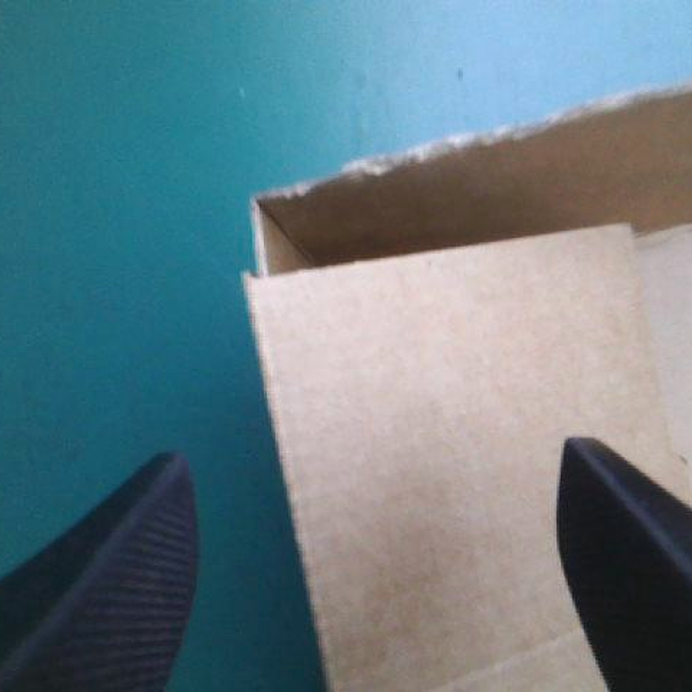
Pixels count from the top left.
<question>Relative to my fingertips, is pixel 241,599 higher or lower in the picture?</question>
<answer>lower</answer>
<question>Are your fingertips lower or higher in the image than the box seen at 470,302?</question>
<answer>lower</answer>
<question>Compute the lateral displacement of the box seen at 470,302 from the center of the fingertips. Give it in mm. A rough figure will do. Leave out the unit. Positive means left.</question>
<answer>-21</answer>
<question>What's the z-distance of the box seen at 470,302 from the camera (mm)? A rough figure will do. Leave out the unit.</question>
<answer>156</answer>
